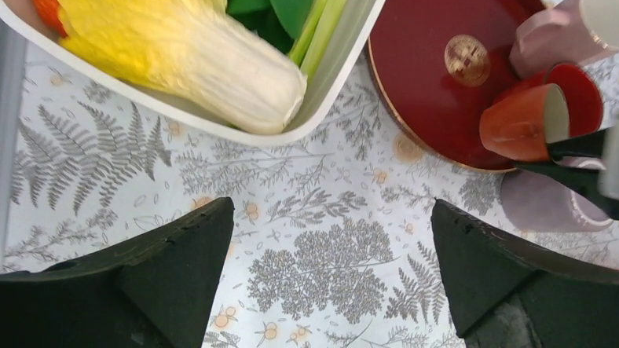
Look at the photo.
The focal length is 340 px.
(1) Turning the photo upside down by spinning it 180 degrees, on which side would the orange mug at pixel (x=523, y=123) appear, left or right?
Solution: left
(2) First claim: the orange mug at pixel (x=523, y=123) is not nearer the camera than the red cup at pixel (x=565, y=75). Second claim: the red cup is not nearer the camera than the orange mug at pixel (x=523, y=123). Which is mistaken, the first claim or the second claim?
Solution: the first claim
